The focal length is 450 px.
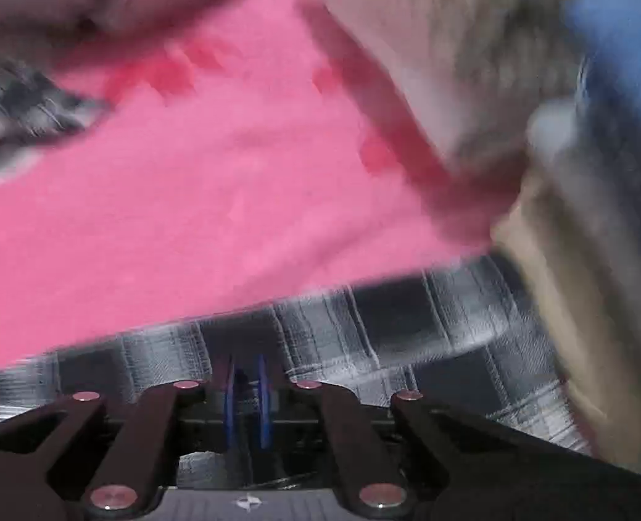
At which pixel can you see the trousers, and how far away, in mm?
(376, 325), 165 mm

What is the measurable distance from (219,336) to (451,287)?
9.0 centimetres

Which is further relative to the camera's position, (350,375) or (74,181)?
(74,181)

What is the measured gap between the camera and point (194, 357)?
0.522 ft

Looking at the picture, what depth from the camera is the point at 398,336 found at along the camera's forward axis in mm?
162

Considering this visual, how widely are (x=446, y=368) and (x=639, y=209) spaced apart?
0.084 meters

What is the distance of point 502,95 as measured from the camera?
0.156 metres

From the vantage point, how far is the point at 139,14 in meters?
0.328

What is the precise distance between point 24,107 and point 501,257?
0.318m

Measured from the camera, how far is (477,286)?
0.174 metres

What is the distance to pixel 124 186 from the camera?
9.29 inches

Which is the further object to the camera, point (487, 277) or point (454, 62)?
point (487, 277)

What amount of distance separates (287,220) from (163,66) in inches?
8.42

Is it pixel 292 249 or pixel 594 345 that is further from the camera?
pixel 292 249

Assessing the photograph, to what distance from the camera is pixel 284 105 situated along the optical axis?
28.4 centimetres

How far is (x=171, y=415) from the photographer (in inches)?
3.19

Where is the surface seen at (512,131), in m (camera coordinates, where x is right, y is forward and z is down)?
(0.080, 0.172, -0.051)

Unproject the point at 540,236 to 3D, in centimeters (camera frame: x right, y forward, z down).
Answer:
(8.5, 16.2, -0.9)
